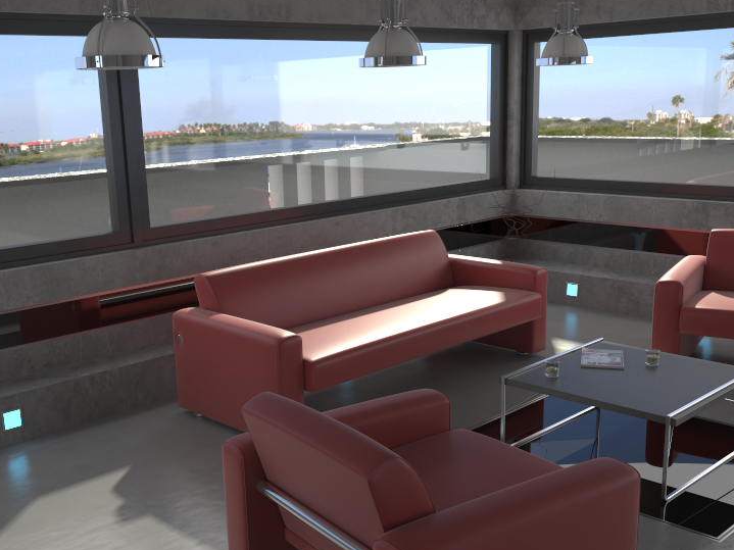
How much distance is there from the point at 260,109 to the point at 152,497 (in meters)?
3.35

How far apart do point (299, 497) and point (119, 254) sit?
10.5 ft

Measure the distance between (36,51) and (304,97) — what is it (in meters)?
2.22

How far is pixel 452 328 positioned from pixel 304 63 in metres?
2.56

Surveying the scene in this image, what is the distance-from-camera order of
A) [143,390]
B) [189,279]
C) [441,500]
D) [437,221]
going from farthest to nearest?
[437,221] → [189,279] → [143,390] → [441,500]

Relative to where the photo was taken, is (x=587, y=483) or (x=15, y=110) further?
(x=15, y=110)

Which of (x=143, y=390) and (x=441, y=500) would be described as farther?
(x=143, y=390)

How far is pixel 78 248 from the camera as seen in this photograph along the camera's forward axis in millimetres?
5789

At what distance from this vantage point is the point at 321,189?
7.36m

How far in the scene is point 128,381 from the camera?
570 centimetres

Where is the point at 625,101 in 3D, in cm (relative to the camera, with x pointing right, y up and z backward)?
(229, 154, -827)

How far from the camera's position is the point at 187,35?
20.4ft

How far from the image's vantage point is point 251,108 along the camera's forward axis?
6753mm

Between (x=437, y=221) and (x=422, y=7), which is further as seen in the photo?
(x=437, y=221)

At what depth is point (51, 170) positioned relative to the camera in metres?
5.66

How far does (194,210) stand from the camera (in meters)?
6.48

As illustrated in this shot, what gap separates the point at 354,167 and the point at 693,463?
3843 millimetres

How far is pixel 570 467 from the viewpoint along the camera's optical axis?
310 centimetres

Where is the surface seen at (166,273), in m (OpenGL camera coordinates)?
(-1.38, 0.01, -6.20)

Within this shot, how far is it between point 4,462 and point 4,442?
0.85 ft

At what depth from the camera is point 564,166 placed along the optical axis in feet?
28.8

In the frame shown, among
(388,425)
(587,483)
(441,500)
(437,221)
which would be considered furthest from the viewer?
(437,221)

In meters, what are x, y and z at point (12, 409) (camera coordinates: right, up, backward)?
(-2.06, -0.78, -5.14)
